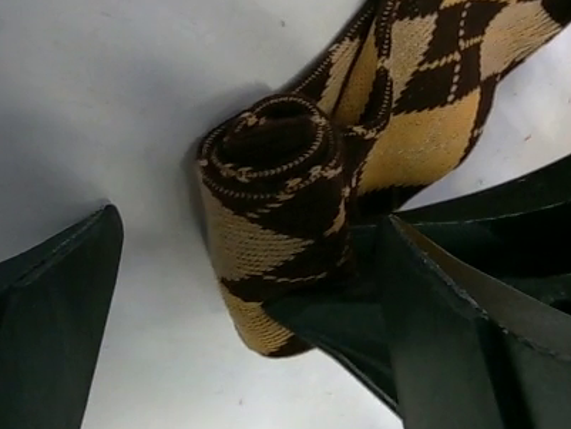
> whats the distance to the sock from the gripper fingers
A rough figure will do.
About 2 inches
